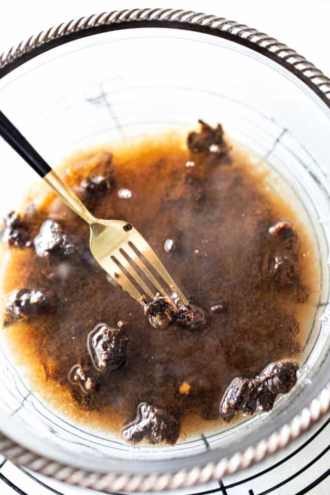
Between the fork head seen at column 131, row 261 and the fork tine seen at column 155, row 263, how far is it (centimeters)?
1.2 centimeters
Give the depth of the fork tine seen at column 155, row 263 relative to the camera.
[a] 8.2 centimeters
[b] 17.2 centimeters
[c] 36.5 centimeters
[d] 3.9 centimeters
[c]
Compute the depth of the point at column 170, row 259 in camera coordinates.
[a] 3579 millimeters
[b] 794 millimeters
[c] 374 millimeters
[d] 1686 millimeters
[c]
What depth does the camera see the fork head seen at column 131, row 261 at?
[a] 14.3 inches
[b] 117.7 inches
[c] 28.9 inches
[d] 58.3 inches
[a]
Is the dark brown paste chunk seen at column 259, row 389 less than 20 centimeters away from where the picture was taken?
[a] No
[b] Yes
[a]
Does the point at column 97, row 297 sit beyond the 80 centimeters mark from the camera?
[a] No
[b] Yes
[a]
